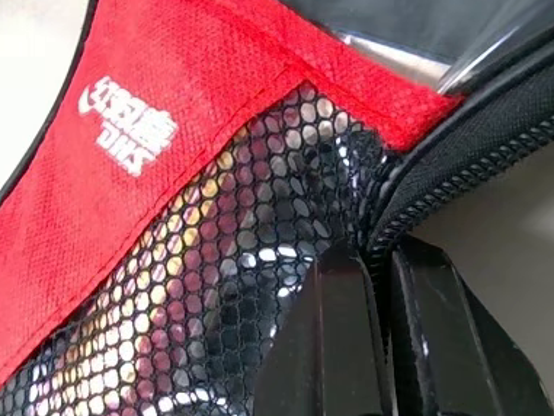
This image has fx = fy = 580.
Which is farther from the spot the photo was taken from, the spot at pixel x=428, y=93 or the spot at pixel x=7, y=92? The spot at pixel x=7, y=92.
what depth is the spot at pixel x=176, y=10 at Approximately 0.127 metres.
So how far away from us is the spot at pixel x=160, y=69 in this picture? Approximately 0.126 metres.
